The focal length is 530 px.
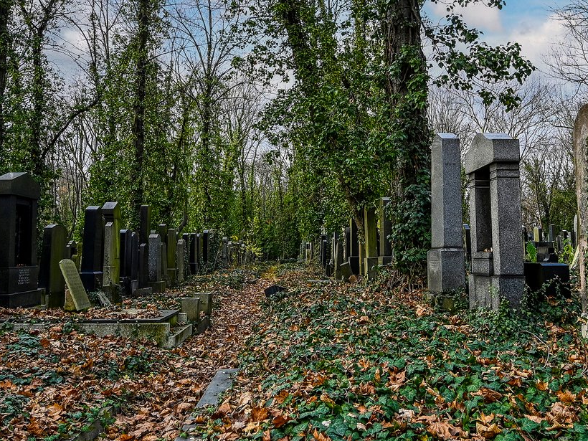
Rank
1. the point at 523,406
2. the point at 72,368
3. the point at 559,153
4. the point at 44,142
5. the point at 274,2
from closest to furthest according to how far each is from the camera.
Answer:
1. the point at 523,406
2. the point at 72,368
3. the point at 274,2
4. the point at 44,142
5. the point at 559,153

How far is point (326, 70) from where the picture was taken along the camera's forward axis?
14.0 meters

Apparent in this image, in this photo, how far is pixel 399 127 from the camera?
32.8ft

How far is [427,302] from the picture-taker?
27.6 ft

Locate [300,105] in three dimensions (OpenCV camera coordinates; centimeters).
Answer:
(22, -273, 1277)

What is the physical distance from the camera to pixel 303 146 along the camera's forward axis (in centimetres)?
1412

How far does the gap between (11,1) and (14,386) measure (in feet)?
45.5

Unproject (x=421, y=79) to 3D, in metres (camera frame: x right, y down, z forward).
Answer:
(2.42, -2.60, 9.77)

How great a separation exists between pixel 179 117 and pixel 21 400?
70.1 feet

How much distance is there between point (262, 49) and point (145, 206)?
6.23 metres

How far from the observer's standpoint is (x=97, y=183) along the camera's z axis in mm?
19393

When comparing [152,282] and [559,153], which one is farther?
[559,153]

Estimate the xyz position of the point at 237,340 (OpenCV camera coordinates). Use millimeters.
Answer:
(-885, 1996, 8795)

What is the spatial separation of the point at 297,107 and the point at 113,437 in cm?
945

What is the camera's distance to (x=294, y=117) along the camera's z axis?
13.4m

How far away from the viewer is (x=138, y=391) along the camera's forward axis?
6.12 metres

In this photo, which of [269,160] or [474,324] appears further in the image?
[269,160]

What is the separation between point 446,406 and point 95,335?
237 inches

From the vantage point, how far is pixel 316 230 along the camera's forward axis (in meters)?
24.6

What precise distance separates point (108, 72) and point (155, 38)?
2532 millimetres

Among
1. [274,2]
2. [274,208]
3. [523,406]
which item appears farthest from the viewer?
[274,208]

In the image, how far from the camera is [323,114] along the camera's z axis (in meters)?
12.5

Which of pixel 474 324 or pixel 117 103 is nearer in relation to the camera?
pixel 474 324
